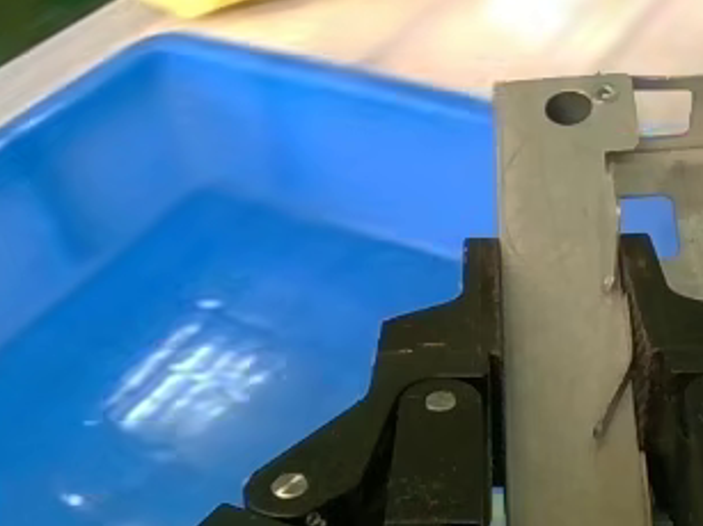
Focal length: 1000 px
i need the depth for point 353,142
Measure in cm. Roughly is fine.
40
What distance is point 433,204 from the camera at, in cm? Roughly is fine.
39
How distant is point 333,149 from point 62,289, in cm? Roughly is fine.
12
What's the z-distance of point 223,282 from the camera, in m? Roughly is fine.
0.42
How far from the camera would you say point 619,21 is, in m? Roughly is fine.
0.54
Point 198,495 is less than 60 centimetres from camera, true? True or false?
true
